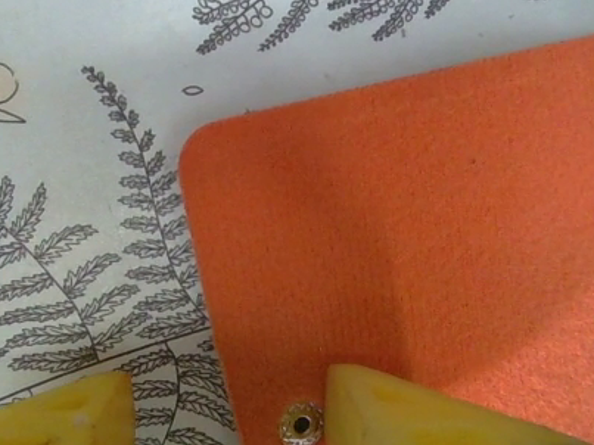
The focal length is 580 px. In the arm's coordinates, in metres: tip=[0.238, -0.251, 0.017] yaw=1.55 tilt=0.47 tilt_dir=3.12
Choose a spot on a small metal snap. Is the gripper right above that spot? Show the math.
Small metal snap: at (299, 426)
Going straight down, the gripper lands at: (231, 394)
Offset right in the picture ≈ 0.012 m
Offset up in the picture ≈ -0.006 m
Picture right, in the arm's axes = (cos(yaw), sin(yaw)) = (cos(1.55), sin(1.55)) = (0.021, 1.000)
Picture up, in the arm's axes = (-sin(yaw), cos(yaw)) = (-1.000, 0.021)
Move = offset right · picture right + offset up · picture up = 0.012 · (0.021, 1.000) + (-0.006) · (-1.000, 0.021) = (0.006, 0.012) m
Goal = tip + move = (0.238, -0.251) + (0.006, 0.012) = (0.244, -0.239) m
Length of the move = √(0.006² + 0.012²) = 0.013 m
Lined up (within 0.02 m)? 0.013 < 0.02, so yes
